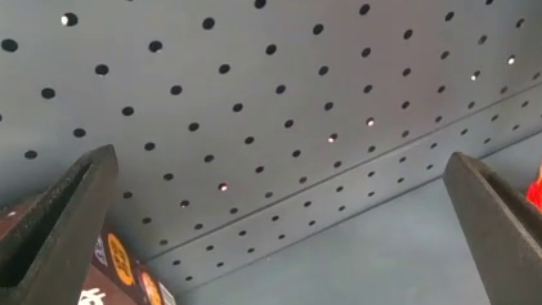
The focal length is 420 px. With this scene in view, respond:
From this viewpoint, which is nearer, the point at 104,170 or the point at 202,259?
the point at 104,170

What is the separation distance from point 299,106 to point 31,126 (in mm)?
133

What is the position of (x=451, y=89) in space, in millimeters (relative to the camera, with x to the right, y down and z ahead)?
(112, -39, 273)

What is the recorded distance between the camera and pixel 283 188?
27.7cm

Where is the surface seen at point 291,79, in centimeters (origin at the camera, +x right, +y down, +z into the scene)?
(1.0, -3.7, 22.2)

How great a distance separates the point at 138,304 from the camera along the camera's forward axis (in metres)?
0.215

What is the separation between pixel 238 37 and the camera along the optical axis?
0.193 meters

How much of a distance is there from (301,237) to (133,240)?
128 mm

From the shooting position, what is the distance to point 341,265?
0.991ft

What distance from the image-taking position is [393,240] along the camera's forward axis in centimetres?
30.8

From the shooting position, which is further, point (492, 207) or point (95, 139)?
point (95, 139)

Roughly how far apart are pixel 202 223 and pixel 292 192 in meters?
0.063

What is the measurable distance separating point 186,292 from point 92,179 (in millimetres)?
225

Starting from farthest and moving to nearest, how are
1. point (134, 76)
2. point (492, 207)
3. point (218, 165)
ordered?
point (218, 165)
point (134, 76)
point (492, 207)

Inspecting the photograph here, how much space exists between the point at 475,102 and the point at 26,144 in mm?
271

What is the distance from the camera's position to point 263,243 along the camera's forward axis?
1.005 ft

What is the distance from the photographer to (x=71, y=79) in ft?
0.571

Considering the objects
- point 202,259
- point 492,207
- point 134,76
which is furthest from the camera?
point 202,259

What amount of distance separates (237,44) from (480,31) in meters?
0.145

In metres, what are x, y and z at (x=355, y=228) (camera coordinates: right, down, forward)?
(0.064, 0.058, 0.320)

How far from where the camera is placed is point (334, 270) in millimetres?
301

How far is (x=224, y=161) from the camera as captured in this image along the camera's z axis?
0.241m

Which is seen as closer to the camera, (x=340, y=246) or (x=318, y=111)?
(x=318, y=111)
